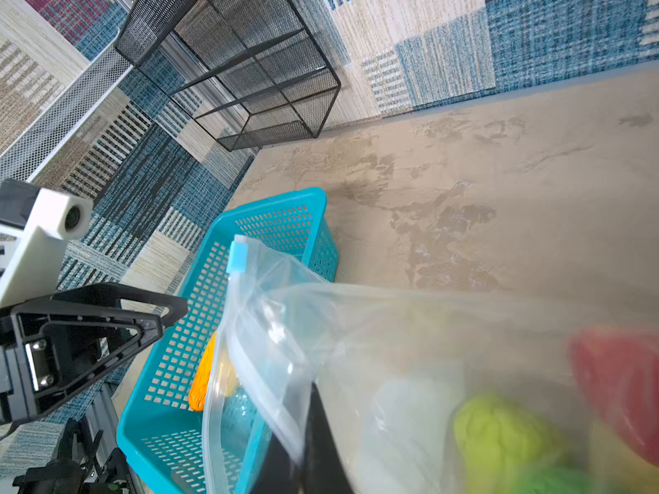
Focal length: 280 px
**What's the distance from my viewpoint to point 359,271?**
That's 403 mm.

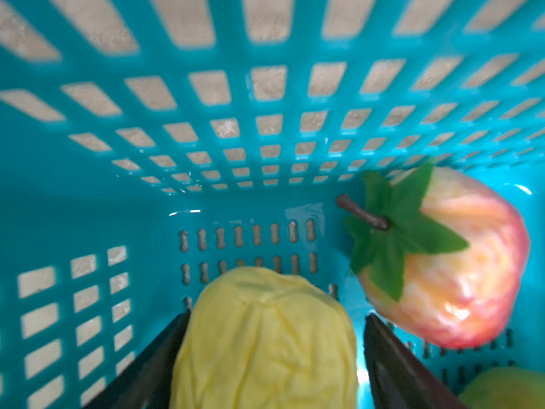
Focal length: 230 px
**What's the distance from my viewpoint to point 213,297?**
That's 76 mm.

